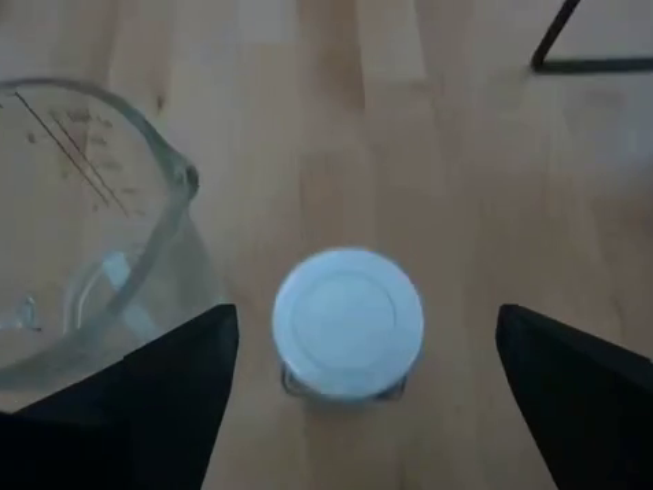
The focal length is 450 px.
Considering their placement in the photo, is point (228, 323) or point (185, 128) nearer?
point (228, 323)

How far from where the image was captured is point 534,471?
211 mm

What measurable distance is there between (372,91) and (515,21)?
0.406ft

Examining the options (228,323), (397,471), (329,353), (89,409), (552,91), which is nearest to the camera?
(89,409)

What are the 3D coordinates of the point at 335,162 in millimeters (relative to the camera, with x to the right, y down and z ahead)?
(5, -50, 275)

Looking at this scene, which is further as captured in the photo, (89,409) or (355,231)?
(355,231)

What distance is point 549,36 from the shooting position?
297mm

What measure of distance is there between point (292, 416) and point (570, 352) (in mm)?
166

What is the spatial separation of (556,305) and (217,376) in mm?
211

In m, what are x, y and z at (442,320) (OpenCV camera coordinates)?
(0.062, 0.040, 0.239)

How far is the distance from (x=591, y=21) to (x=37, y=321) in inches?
16.20

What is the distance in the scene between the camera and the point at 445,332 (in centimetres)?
23.6

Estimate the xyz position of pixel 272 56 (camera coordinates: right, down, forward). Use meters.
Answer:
(-0.037, -0.129, 0.307)

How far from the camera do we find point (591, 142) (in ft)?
0.928

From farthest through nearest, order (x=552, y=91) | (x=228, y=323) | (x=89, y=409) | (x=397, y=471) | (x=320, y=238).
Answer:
(x=552, y=91), (x=320, y=238), (x=397, y=471), (x=228, y=323), (x=89, y=409)

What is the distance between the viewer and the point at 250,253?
25.2 centimetres

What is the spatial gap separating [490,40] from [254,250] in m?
0.223

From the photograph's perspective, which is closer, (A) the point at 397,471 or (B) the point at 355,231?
(A) the point at 397,471

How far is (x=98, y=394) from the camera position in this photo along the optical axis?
0.205 ft

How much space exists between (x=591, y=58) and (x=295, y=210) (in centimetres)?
23.5

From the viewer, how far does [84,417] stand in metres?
0.056

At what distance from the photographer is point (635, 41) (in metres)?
0.316

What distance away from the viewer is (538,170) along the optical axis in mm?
274
